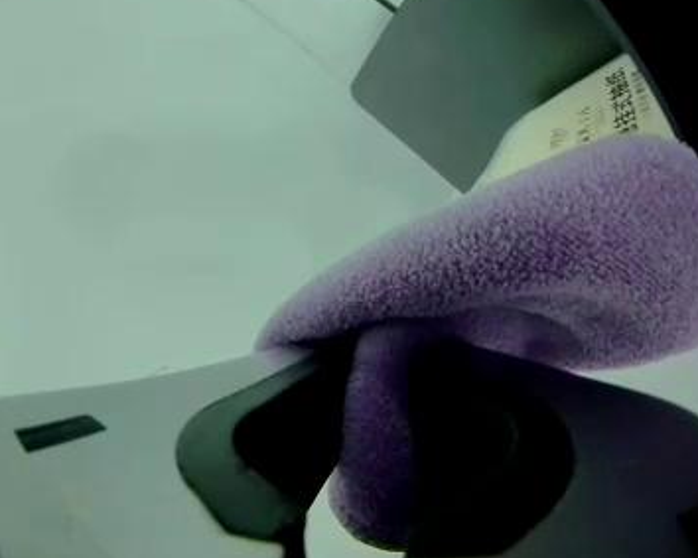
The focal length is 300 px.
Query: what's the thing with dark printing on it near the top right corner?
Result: it looks like a pale label or sticker with printed markings.
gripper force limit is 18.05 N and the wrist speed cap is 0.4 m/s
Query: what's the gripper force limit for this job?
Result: 18.05 N
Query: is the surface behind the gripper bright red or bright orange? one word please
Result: neither
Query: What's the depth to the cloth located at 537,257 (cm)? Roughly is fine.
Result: 7 centimetres
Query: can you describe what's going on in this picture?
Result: a fluffy purple cloth is pinched between the dark tips of a gripper, above a plain pale surface. at the top there's a dark grey flat shape with rounded corners, and next to it a pale label with dark printing on it.
